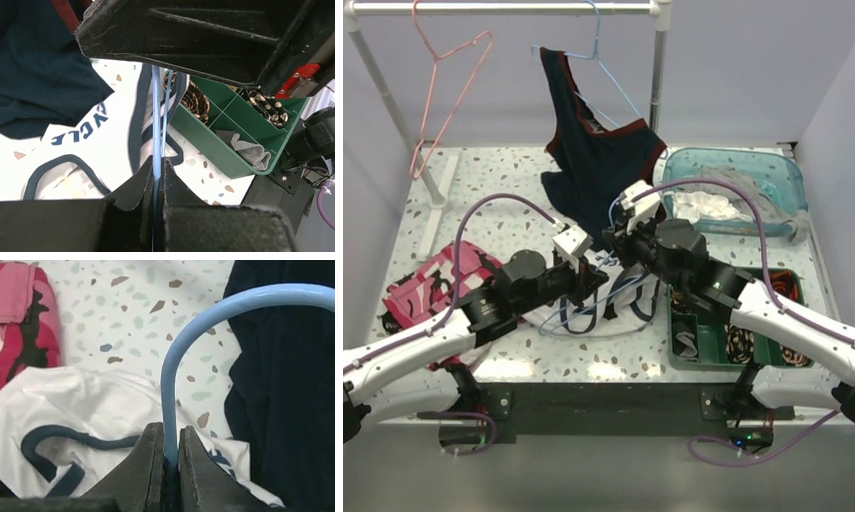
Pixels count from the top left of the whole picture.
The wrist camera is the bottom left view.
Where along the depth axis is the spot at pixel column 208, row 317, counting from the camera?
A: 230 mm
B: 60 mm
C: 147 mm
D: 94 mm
D
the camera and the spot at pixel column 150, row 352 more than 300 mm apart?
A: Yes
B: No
A
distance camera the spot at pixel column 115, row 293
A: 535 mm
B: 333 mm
A
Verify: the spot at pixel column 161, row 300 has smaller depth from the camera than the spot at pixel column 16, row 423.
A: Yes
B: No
B
